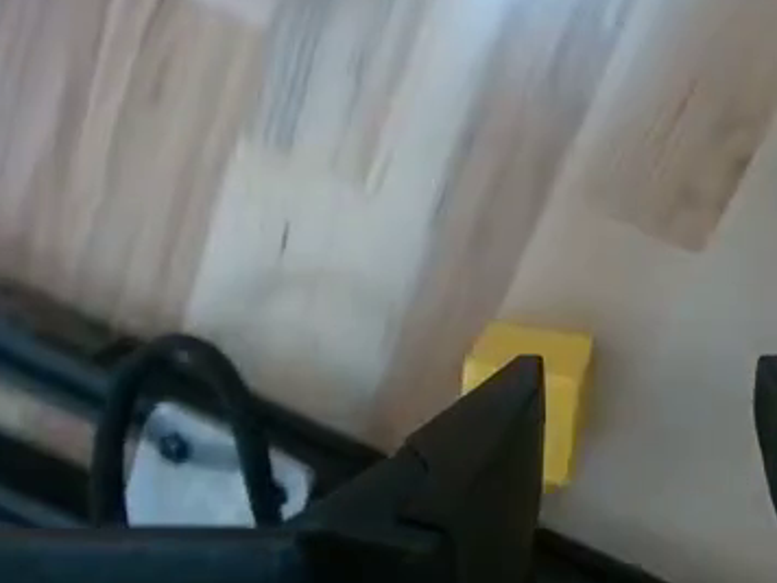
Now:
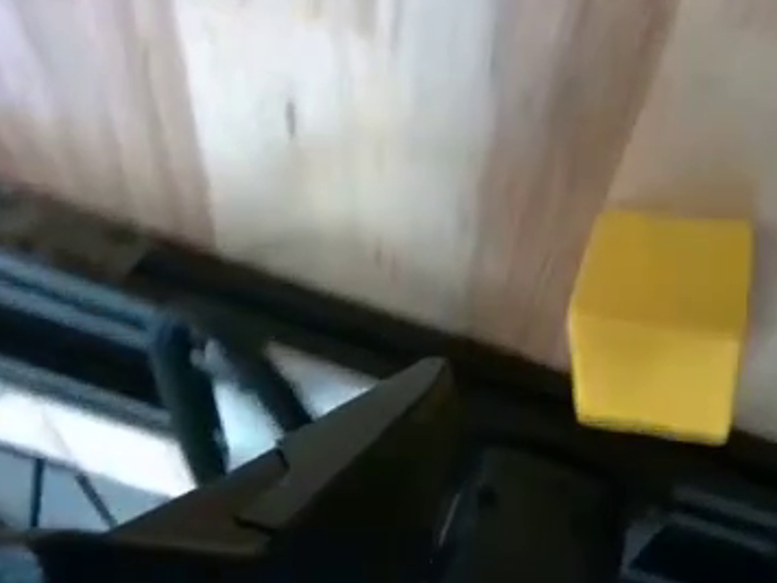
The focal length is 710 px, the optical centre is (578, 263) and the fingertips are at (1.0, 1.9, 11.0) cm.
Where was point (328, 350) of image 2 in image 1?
[275, 432]
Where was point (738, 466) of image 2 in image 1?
[574, 562]
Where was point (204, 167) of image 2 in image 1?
[195, 277]
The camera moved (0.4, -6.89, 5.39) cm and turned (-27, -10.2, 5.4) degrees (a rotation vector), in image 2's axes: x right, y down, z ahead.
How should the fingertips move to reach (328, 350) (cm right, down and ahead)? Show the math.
Same point in image 1: (275, 432)
Lens distortion: small
Without the rotation = (275, 432) rotated by (27, 10.2, -5.4) degrees = (419, 111)
Shift in y = 111 - 350 = -239 px
Pixels from centre = 111 - 263 = -152 px
Depth = (focal length * move down - pixels from centre * move ahead) / shift = (710 * (-6.89) - (-152) * 5.39) / (-239) = (-4891.9 - (-819.28)) / (-239) = -4072.62 / (-239) = 17.0 cm
Right of the camera = (x - centre x) * depth / focal length = (328 - 578) * 17.0 / 710 = -6.0 cm
Down from the camera = (y - centre y) * depth / focal length = (350 - 263) * 17.0 / 710 = 2.1 cm
From the fingertips = (right, down, depth) - fingertips = (-6.0, 2.1, 17.0) - (1.0, 1.9, 11.0) = (-7.0, 0.2, 6.0) cm
Between the fingers? no
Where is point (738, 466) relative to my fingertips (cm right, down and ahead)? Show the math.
Same point in image 1: (574, 562)
Lens distortion: small
Without the rotation = (574, 562) rotated by (27, 10.2, -5.4) degrees = (710, 206)
Shift in y = 206 - 466 = -260 px
Pixels from centre = 206 - 263 = -57 px
Depth = (focal length * move down - pixels from centre * move ahead) / shift = (710 * (-6.89) - (-57) * 5.39) / (-260) = (-4891.9 - (-307.23)) / (-260) = -4584.67 / (-260) = 17.6 cm
Right of the camera = (x - centre x) * depth / focal length = (738 - 578) * 17.6 / 710 = 4.0 cm
Down from the camera = (y - centre y) * depth / focal length = (466 - 263) * 17.6 / 710 = 5.0 cm
From the fingertips = (right, down, depth) - fingertips = (4.0, 5.0, 17.6) - (1.0, 1.9, 11.0) = (3.0, 3.1, 6.6) cm
Between the fingers? no
